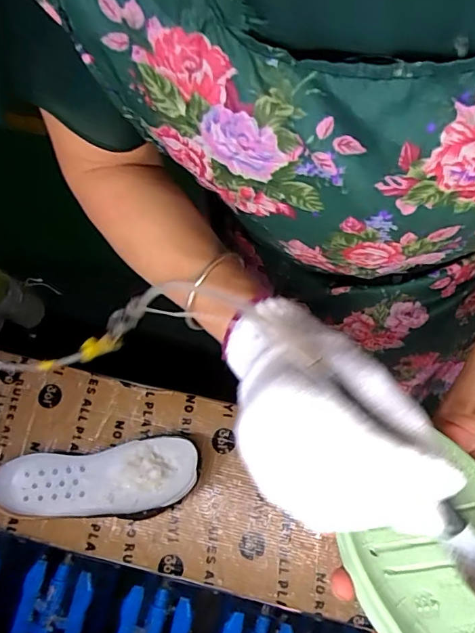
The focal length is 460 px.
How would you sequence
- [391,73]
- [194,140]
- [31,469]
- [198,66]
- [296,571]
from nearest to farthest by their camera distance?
[391,73] < [198,66] < [194,140] < [296,571] < [31,469]

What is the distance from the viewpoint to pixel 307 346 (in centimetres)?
23.3

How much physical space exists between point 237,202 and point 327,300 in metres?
0.146

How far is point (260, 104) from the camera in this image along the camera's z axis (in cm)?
20.4

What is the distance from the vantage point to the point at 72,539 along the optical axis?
1.957 ft

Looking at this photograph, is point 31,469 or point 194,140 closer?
point 194,140

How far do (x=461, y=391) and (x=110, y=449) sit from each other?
0.462 meters

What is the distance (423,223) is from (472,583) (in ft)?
0.620

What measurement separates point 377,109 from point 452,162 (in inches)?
1.62

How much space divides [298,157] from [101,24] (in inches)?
3.52

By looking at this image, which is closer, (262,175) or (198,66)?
(198,66)

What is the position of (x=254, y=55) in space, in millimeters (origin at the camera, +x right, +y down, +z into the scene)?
(8, -98, 191)

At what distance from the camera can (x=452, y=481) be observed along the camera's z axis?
0.193 meters

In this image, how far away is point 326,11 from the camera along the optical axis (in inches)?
6.98

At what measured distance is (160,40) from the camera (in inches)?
7.78

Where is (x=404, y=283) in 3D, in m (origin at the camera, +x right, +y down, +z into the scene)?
(0.136, -0.025, 0.362)

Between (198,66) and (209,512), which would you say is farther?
(209,512)

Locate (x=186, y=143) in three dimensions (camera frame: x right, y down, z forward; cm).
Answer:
(-2.2, -8.0, 23.7)

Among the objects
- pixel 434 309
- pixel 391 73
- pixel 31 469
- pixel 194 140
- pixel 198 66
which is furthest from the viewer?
pixel 31 469

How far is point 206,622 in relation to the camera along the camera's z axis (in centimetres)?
70.6

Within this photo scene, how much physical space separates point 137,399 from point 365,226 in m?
0.481

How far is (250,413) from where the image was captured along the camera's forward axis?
0.729 feet

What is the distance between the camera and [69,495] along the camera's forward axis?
0.597m
